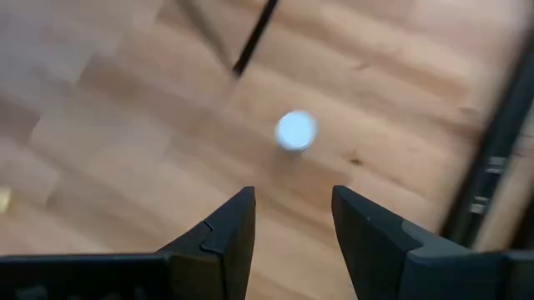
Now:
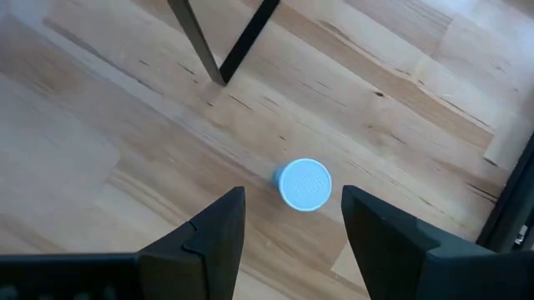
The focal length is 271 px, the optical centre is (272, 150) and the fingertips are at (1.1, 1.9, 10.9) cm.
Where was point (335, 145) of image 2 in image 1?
[330, 112]
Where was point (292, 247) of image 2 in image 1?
[306, 194]
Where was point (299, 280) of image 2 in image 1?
[314, 221]
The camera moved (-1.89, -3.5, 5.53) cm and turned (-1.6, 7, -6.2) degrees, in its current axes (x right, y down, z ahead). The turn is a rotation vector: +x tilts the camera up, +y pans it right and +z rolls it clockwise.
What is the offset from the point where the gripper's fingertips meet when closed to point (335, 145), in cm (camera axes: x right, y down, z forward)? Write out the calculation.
Match in image 1: (330, 112)
Lens distortion: small
Without the rotation = (330, 112) rotated by (1.6, -7, 6.2) degrees = (300, 110)
Shift in x = 300 - 335 = -35 px
Pixels from centre = 300 - 272 = 28 px
Depth = (focal length * move right - pixels from centre * move ahead) / shift = (271 * (-1.89) - 28 * 5.53) / (-35) = (-512.19 - 154.84) / (-35) = -667.03 / (-35) = 19.1 cm
Right of the camera = (x - centre x) * depth / focal length = (335 - 272) * 19.1 / 271 = 4.4 cm
Down from the camera = (y - centre y) * depth / focal length = (145 - 150) * 19.1 / 271 = -0.4 cm
From the fingertips = (right, down, depth) - fingertips = (4.4, -0.4, 19.1) - (1.1, 1.9, 10.9) = (3.3, -2.3, 8.2) cm
Between the fingers? no
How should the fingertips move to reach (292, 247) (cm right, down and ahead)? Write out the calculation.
Match in image 1: (306, 194)
Lens distortion: small
Without the rotation = (306, 194) rotated by (1.6, -7, 6.2) degrees = (268, 188)
Shift in y = 188 - 247 = -59 px
Pixels from centre = 188 - 150 = 38 px
Depth = (focal length * move down - pixels from centre * move ahead) / shift = (271 * (-3.5) - 38 * 5.53) / (-59) = (-948.5 - 210.14) / (-59) = -1158.64 / (-59) = 19.6 cm
Right of the camera = (x - centre x) * depth / focal length = (292 - 272) * 19.6 / 271 = 1.4 cm
Down from the camera = (y - centre y) * depth / focal length = (247 - 150) * 19.6 / 271 = 7.0 cm
From the fingertips = (right, down, depth) - fingertips = (1.4, 7.0, 19.6) - (1.1, 1.9, 10.9) = (0.3, 5.1, 8.7) cm
Between the fingers? no
